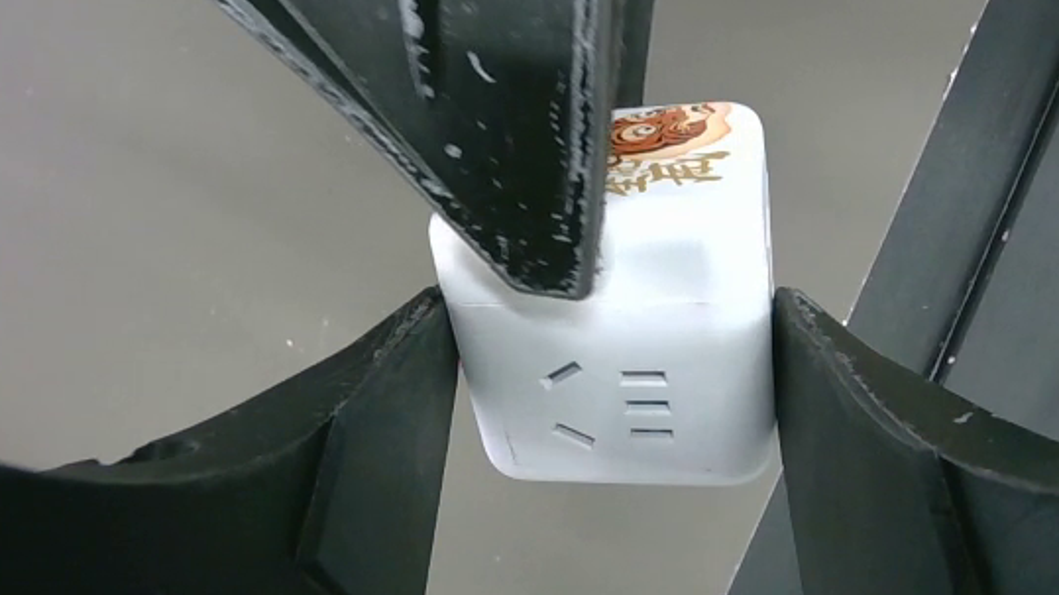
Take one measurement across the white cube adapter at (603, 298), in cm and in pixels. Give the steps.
Physical size ≈ 5.5 cm
Edges: (448, 306), (774, 291)
Size in the image = √((774 − 448)² + (306 − 291)²) = 326 px
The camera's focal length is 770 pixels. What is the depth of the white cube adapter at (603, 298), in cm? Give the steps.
Depth = focal length × physical size / size in the image = 770 × 5.5 / 326 = 13.0 cm
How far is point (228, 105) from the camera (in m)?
0.38
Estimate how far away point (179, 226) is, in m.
0.38
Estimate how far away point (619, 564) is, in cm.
31.6
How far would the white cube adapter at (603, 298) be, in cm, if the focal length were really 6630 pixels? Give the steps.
Depth = focal length × physical size / size in the image = 6630 × 5.5 / 326 = 111.9 cm
